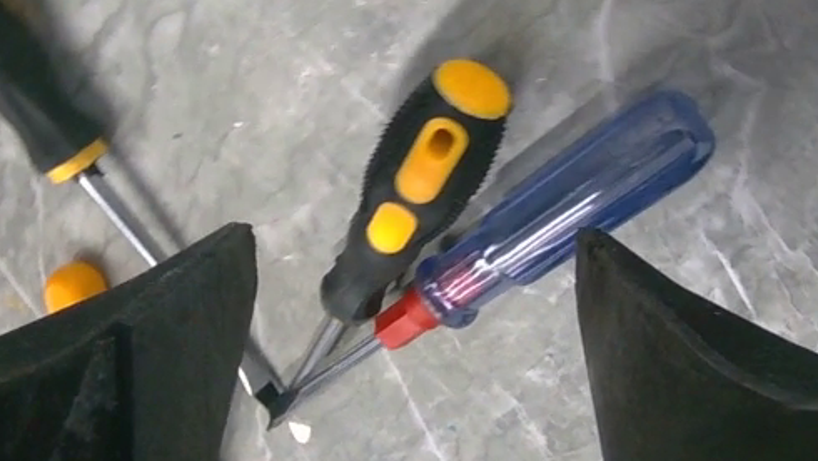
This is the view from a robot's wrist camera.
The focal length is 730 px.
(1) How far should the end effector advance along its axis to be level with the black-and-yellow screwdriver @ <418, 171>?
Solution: Around 0.017 m
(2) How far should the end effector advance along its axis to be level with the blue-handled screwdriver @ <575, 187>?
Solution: Around 0.015 m
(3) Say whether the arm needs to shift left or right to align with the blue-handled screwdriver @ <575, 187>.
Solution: Right
